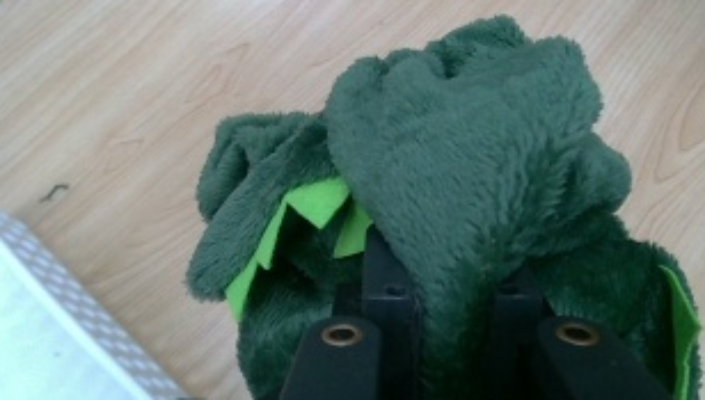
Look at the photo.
Tell me the distance from the viewpoint to the point at (207,122). (Unit: inches)
Answer:
13.4
Tell me the distance from the viewpoint to the plush toy near (465,172). (Unit: inches)
Answer:
3.2
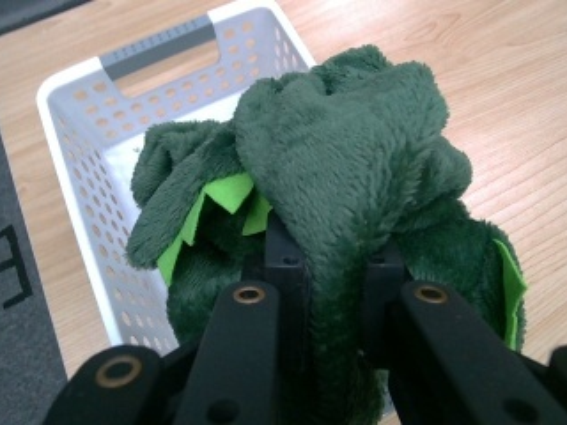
Tell me the distance from the viewpoint to the green plush near (328,176). (Unit: inches)
Answer:
3.2
Tell me the distance from the viewpoint to the point at (163,245). (Unit: inches)
Answer:
3.9
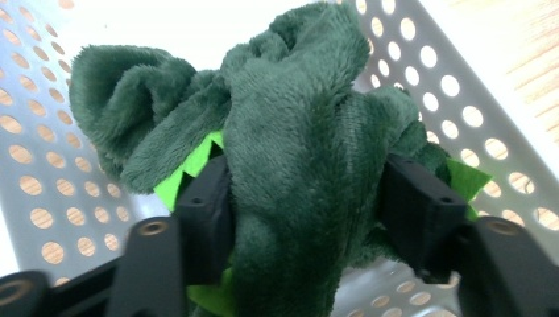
Tell me the distance from the viewpoint to the dark green plush toy near (297,152). (Unit: inches)
Answer:
2.7
Tell me the distance from the viewpoint to the point at (162,138). (Unit: inches)
Answer:
3.9
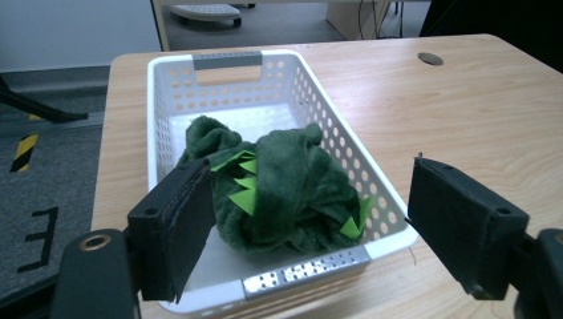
Tell me the distance from the viewpoint to the green towel near (278,185). (Unit: inches)
Answer:
7.5
Tell me the distance from the viewpoint to the point at (526,73). (Unit: inches)
Answer:
21.3
